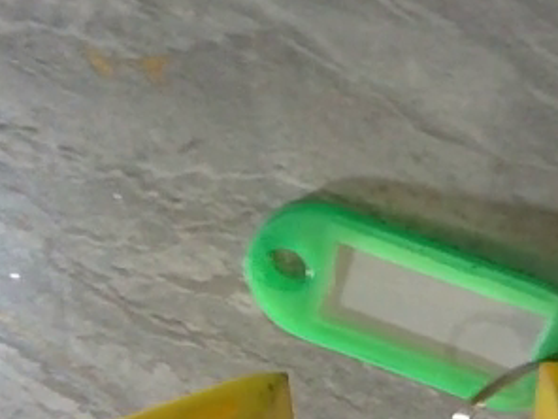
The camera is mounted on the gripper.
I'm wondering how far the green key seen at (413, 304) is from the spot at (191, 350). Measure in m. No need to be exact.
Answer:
0.04 meters.
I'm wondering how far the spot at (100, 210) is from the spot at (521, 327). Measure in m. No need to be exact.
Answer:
0.06 meters.
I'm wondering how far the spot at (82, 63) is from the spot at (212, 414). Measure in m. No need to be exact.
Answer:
0.05 meters.
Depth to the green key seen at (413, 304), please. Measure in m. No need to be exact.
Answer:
0.10 meters.
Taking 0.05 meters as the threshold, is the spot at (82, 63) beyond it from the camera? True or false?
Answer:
True.
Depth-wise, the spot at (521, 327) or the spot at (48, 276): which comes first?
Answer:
The spot at (521, 327).
